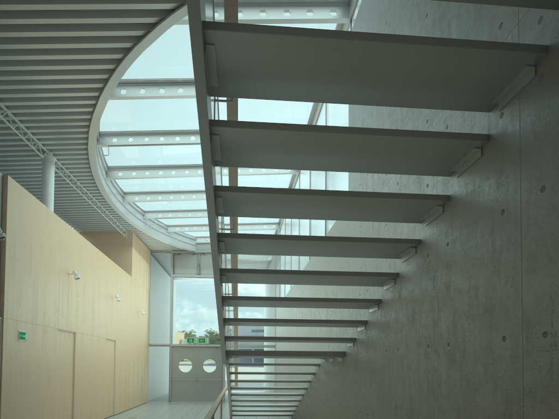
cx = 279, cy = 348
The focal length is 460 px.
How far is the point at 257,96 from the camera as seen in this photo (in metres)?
2.40

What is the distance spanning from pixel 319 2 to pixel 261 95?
4.70 m

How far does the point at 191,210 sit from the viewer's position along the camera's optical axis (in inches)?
558

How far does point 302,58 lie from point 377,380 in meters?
3.05

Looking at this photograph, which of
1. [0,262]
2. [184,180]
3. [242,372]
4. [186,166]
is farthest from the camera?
[184,180]

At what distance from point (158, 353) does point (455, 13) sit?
15.6 metres

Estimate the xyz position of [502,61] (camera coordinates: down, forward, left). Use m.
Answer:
(-1.30, 2.11, -1.01)

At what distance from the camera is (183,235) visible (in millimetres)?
16854

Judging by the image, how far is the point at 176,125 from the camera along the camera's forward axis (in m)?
8.81

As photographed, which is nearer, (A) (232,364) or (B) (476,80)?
(B) (476,80)

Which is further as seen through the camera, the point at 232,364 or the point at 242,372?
the point at 242,372

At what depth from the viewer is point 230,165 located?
286cm

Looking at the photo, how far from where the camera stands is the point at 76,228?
13.8m

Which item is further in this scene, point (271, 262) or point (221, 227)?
point (271, 262)

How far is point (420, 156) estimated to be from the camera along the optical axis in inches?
107

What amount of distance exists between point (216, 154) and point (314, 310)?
19.1 ft

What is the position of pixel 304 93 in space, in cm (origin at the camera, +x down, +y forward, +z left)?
(-130, 237, -13)

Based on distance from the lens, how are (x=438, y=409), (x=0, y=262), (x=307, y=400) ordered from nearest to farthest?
(x=438, y=409), (x=0, y=262), (x=307, y=400)

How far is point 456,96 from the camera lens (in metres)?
2.38

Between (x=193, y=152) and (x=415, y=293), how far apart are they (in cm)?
808

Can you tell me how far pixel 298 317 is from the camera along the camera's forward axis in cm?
1071

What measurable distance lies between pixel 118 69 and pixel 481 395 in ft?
20.5

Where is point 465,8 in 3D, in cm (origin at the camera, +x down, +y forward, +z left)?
(-207, 282, -113)
